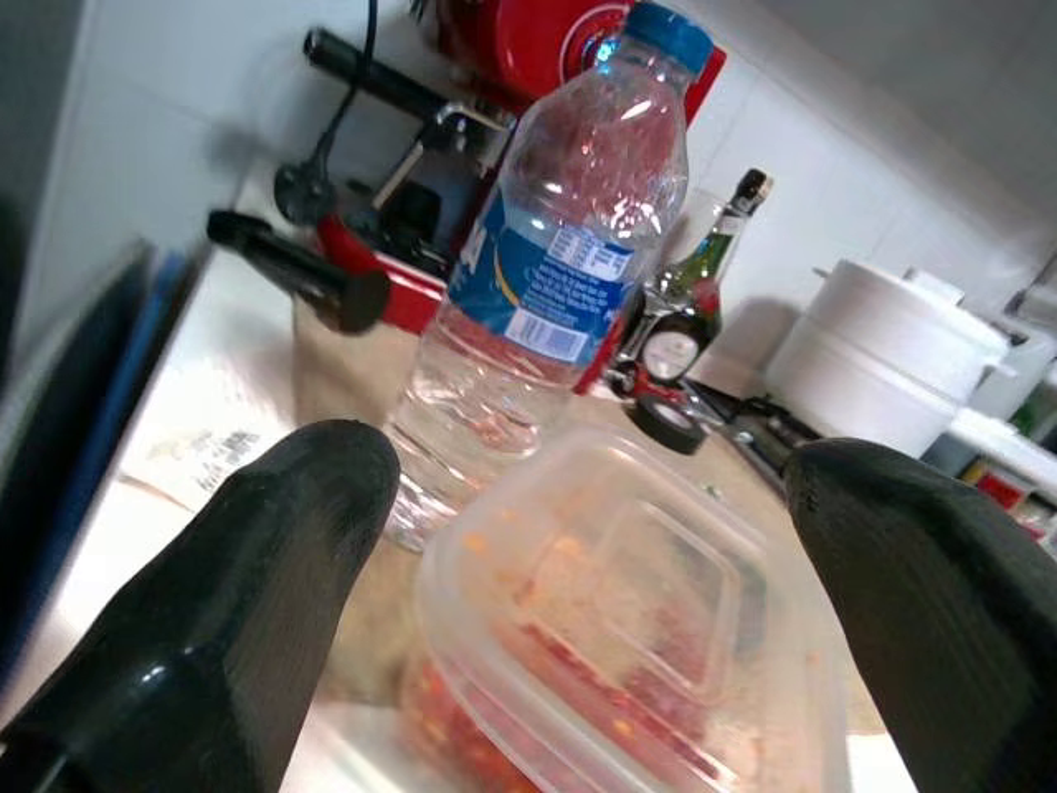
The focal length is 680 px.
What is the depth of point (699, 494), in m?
0.291
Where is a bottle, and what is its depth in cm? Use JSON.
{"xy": [588, 190], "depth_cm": 21.7}
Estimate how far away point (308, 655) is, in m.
0.075
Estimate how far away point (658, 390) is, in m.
0.652
